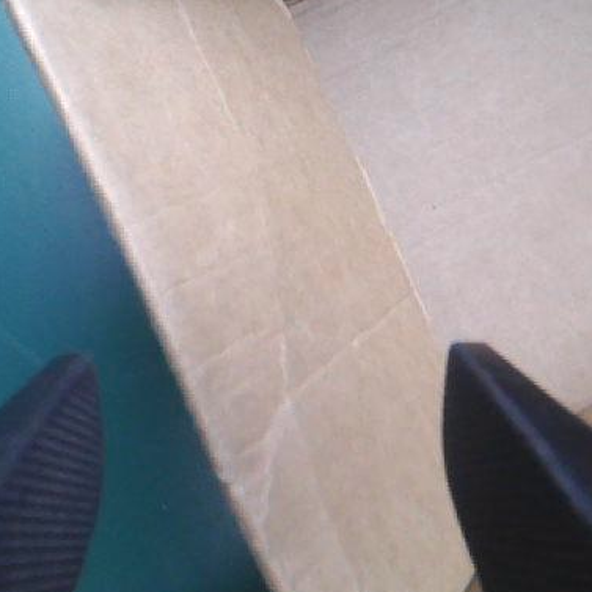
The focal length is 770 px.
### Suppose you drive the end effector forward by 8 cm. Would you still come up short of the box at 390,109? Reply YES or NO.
YES.

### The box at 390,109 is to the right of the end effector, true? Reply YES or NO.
YES.

